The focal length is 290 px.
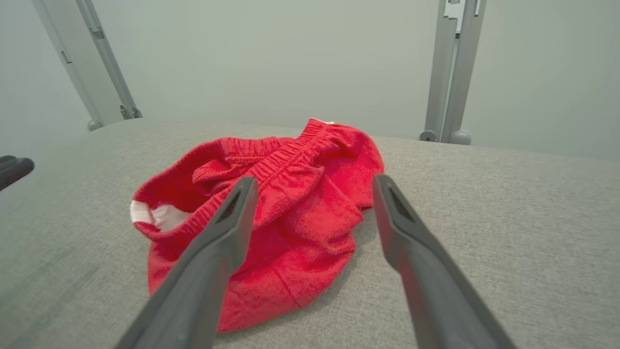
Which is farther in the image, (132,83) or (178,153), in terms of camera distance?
(132,83)

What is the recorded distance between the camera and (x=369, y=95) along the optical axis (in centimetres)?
65.0

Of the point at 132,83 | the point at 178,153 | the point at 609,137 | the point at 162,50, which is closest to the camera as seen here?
the point at 178,153

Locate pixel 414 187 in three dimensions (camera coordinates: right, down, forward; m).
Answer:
(0.100, 0.012, 0.280)

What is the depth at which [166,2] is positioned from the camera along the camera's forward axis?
0.709 m

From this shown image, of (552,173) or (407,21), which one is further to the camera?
(407,21)

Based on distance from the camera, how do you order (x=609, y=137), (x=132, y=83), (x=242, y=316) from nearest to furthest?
(x=242, y=316), (x=609, y=137), (x=132, y=83)

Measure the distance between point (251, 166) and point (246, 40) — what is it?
1.904 ft

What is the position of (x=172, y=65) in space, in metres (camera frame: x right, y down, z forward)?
(-0.402, -0.318, 0.824)

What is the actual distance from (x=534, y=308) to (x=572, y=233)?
3.34 inches

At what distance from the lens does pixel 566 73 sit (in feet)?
1.609

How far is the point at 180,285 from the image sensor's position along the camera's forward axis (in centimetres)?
6.6

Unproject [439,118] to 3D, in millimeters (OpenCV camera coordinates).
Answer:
(280, -122, 625)

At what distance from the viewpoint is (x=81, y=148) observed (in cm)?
45.4

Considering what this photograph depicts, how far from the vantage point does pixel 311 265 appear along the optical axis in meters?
0.193

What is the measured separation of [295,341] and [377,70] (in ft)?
1.848

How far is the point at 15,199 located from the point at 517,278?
529 mm

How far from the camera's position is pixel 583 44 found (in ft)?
1.504

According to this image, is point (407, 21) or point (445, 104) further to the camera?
point (445, 104)

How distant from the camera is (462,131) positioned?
62.5cm

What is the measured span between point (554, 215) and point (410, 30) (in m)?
0.439

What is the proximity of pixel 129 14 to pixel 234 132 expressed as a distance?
2.111ft

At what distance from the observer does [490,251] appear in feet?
0.698
